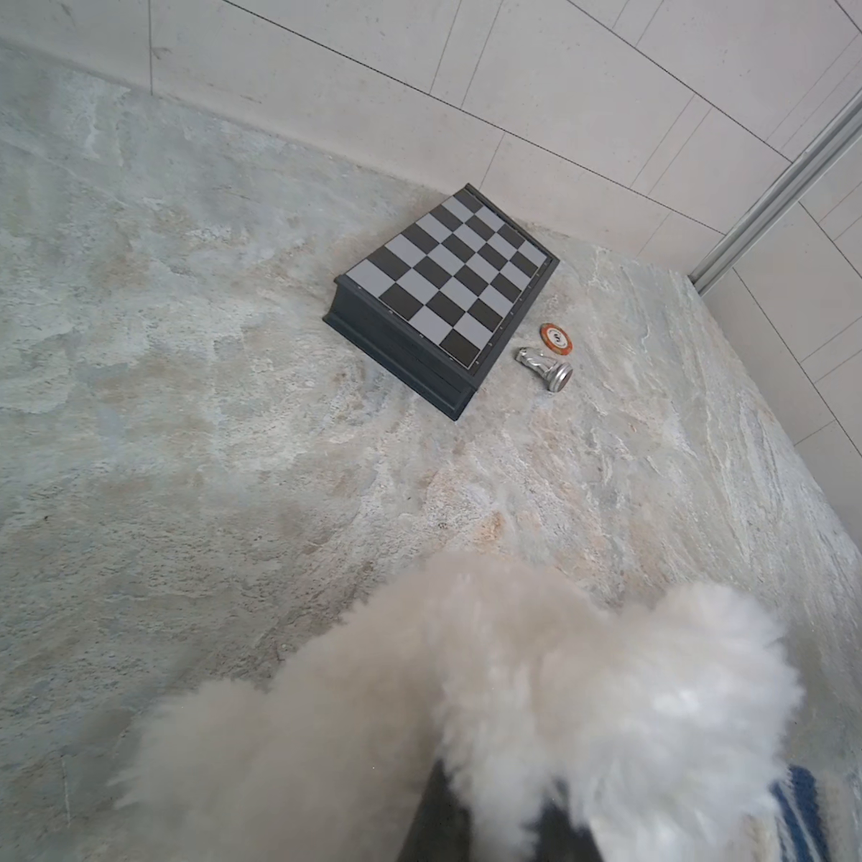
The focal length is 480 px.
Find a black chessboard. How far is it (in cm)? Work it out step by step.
Location: (432, 303)
Edges: (385, 244), (508, 338)
Span in the image = √((508 − 385)² + (338 − 244)²) = 155 px
True span ≈ 12.3 cm
Distance = focal length × true span / span in the image = 480 × 12.3 / 155 = 38.1 cm
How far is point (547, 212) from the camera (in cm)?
66.3
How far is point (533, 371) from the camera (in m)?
0.471
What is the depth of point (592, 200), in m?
0.672
